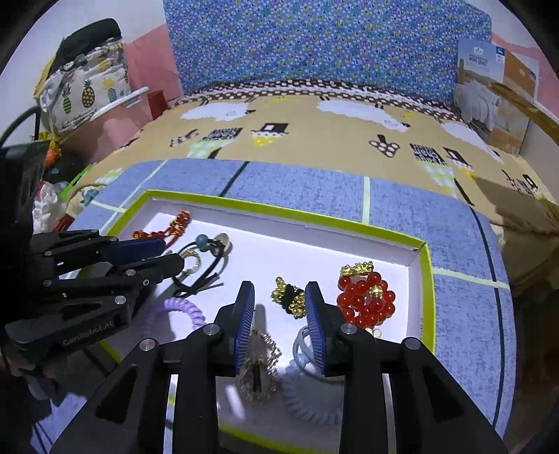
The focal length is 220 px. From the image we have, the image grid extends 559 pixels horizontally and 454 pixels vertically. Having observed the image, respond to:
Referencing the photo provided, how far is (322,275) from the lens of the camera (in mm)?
161

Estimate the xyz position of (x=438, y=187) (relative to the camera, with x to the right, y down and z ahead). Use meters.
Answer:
(0.317, -0.093, 0.331)

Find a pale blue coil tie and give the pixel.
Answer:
[307, 395]

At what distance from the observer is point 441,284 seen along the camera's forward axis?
141mm

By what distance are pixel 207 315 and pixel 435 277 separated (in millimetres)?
188

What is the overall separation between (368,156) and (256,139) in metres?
0.268

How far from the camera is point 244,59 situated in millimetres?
905

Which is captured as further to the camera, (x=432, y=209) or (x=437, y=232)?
(x=432, y=209)

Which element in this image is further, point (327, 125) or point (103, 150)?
point (103, 150)

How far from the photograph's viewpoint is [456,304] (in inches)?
4.96

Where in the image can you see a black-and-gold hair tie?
[290, 296]

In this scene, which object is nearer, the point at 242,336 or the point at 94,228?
the point at 242,336

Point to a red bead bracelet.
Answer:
[365,296]

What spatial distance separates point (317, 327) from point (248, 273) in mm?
93

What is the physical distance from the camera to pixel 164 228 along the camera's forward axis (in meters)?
0.210

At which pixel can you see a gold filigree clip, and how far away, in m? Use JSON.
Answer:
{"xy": [260, 366], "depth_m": 0.113}

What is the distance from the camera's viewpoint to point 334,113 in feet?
2.043

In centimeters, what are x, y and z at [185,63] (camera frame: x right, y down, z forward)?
(-57.9, -106.9, 93.3)

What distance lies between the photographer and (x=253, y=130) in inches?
20.87

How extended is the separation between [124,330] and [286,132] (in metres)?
0.536

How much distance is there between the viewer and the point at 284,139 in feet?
1.572
